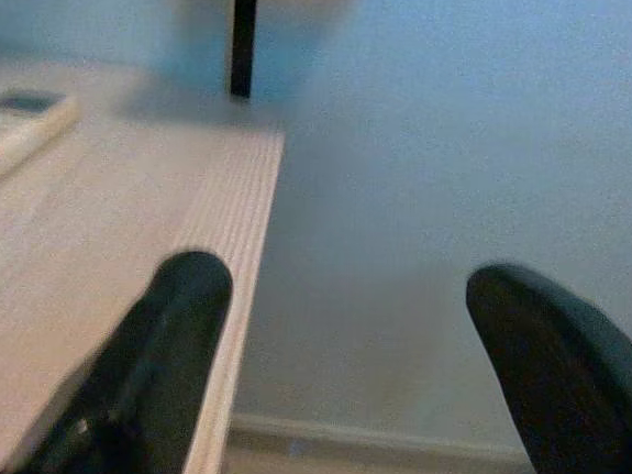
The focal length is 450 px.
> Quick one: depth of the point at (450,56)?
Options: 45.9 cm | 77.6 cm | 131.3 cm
45.9 cm
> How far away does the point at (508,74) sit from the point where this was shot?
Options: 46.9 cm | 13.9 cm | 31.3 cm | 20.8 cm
46.9 cm
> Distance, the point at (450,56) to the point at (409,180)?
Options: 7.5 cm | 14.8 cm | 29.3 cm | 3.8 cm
14.8 cm
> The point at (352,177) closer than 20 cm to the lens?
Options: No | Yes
No
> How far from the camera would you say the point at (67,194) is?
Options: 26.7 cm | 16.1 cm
26.7 cm
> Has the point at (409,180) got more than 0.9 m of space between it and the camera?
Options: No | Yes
No
